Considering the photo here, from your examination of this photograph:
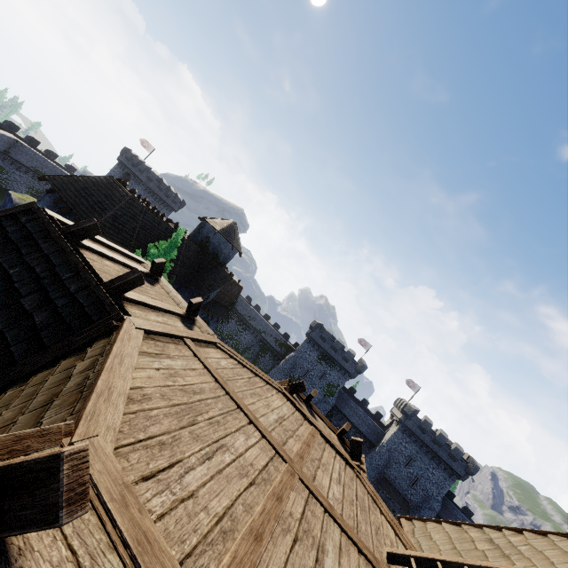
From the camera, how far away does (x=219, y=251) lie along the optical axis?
3181 cm

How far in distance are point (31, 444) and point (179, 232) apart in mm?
20938

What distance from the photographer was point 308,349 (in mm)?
50469

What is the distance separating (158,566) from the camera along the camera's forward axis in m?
1.67

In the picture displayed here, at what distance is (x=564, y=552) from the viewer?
462cm

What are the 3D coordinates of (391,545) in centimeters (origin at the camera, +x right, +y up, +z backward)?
(178, -431, -469)

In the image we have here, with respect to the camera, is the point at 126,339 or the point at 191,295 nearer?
the point at 126,339

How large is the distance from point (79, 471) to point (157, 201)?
2601 inches

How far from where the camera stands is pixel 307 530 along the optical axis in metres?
3.25

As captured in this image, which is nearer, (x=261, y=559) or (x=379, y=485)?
(x=261, y=559)

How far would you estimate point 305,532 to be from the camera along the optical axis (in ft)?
10.4

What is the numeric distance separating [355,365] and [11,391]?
48.6 m

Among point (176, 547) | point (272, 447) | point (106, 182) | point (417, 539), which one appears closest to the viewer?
point (176, 547)

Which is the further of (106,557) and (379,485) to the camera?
(379,485)

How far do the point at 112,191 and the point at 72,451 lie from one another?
24.0 metres

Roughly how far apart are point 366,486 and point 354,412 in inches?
1857

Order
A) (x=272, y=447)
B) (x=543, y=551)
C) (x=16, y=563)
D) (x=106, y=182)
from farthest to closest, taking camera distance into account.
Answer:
(x=106, y=182) → (x=543, y=551) → (x=272, y=447) → (x=16, y=563)

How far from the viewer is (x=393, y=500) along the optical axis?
1645 inches

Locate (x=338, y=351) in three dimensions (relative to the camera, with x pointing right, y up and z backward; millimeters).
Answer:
(9369, -11654, -48750)

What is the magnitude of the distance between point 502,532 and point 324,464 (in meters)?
3.65

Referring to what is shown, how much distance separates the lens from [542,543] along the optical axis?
16.1 ft

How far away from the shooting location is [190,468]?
2.65 metres

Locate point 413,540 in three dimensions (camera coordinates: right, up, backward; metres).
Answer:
(2.62, -5.22, -5.77)
